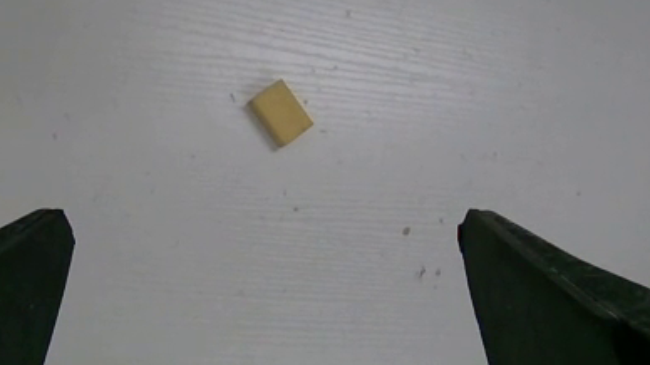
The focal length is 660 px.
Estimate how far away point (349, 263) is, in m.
0.381
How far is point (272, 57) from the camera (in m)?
0.380
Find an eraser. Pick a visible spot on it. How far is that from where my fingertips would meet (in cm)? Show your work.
Where the fingertips would meet: pixel (265, 223), depth ≈ 14.9 cm
Eraser: pixel (278, 113), depth ≈ 36.6 cm
Forward = object depth - fingertip depth = 36.6 - 14.9 = 21.7 cm
Right of the fingertips ≈ -0.1 cm
Down from the fingertips ≈ -3.8 cm
Total distance = √(forward² + right² + down²) = √(21.7² + (-0.1)² + (-3.8)²) = 22.0 cm
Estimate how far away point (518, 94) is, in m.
0.425
